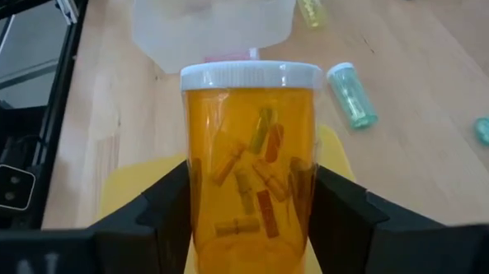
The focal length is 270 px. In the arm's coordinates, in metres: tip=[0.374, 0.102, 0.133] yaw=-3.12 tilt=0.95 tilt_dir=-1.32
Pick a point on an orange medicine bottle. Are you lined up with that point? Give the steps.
Orange medicine bottle: at (249, 150)
Spot straight below the gripper: (251, 172)
Error right in the picture ≈ 0.007 m
Error up in the picture ≈ -0.008 m (as if seen from straight overhead; perspective puts the point's pixel above the landing spot)
Picture right, in the arm's axes = (cos(yaw), sin(yaw)) = (cos(-3.12), sin(-3.12)) = (-1.000, -0.022)
Picture up, in the arm's axes = (-sin(yaw), cos(yaw)) = (0.022, -1.000)
Move = error right · picture right + error up · picture up = 0.007 · (-1.000, -0.022) + (-0.008) · (0.022, -1.000) = (-0.007, 0.008) m
Target = tip + move = (0.374, 0.102) + (-0.007, 0.008) = (0.367, 0.110) m
Length of the move = √((-0.007)² + 0.008²) = 0.011 m
Lined up (within 0.02 m)? 0.011 < 0.02, so yes
